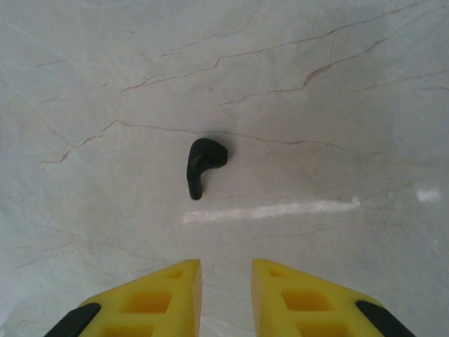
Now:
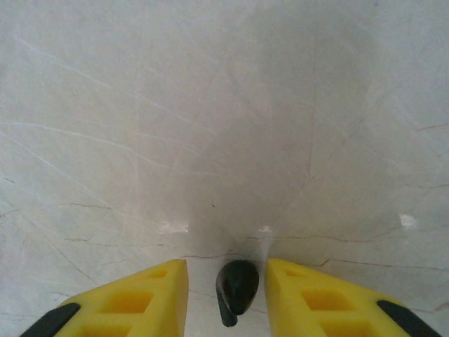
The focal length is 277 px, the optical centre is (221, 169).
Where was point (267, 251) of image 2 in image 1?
[176, 66]
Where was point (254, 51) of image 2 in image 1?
out of view
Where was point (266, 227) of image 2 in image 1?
[171, 42]
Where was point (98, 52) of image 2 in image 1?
out of view
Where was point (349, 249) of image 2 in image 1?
[231, 45]
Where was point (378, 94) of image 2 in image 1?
out of view
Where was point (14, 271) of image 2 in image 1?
[12, 149]
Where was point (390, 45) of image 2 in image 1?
out of view
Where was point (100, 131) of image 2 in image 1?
out of view
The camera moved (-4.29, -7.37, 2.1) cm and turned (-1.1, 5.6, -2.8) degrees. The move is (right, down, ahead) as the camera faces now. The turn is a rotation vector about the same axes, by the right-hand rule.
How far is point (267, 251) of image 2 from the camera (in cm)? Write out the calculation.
Match in image 1: (176, 66)
Lens distortion: small
Without the rotation = (176, 66) rotated by (1.1, -5.6, 2.8) degrees = (153, 55)
Parallax in y = 55 - 251 = -196 px
Pixels from centre = 55 - 169 = -114 px
Depth = (focal length * move down - pixels from centre * move ahead) / parallax = (277 * (-7.37) - (-114) * 2.1) / (-196) = (-2041.49 - (-239.4)) / (-196) = -1802.09 / (-196) = 9.2 cm
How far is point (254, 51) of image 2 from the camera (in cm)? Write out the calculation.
Match in image 1: out of view, so can't triangulate
Depth by eye ≈ 7.0 cm
